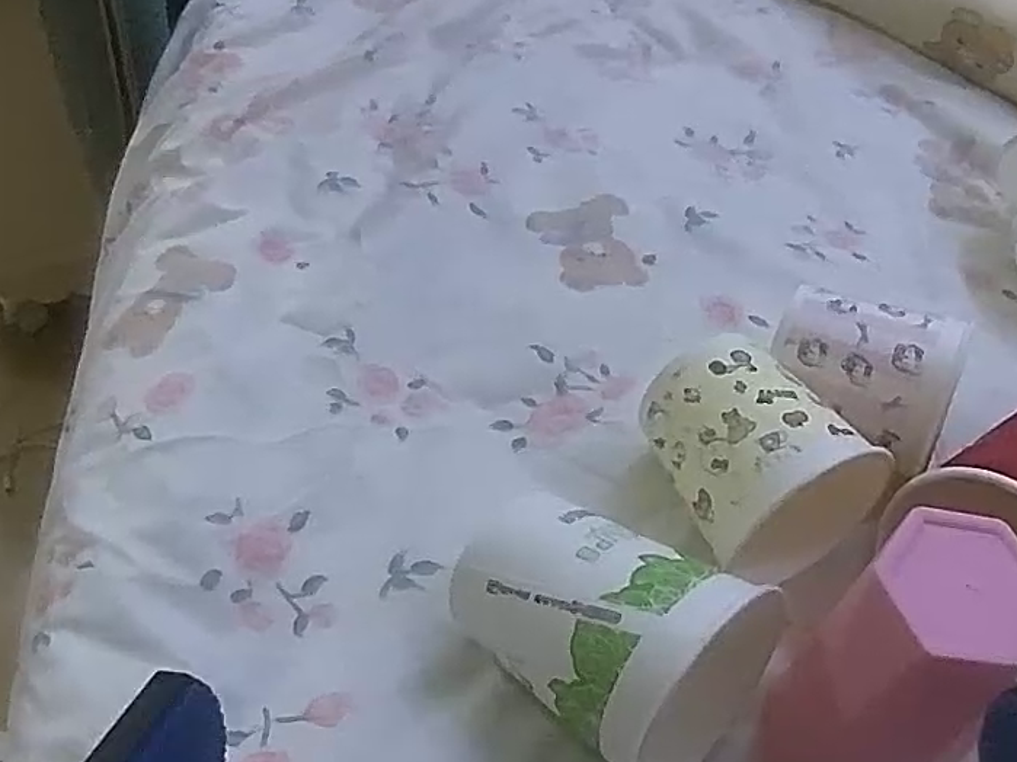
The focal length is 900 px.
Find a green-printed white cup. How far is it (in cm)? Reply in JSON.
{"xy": [614, 660], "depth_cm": 22.6}
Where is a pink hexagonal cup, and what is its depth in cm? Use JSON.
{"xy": [899, 671], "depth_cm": 20.7}
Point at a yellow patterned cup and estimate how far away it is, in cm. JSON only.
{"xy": [763, 439], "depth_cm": 28.0}
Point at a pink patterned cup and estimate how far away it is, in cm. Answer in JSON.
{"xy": [873, 371], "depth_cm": 31.8}
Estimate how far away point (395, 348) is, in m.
0.363
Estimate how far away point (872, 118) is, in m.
0.534
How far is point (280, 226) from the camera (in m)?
0.393
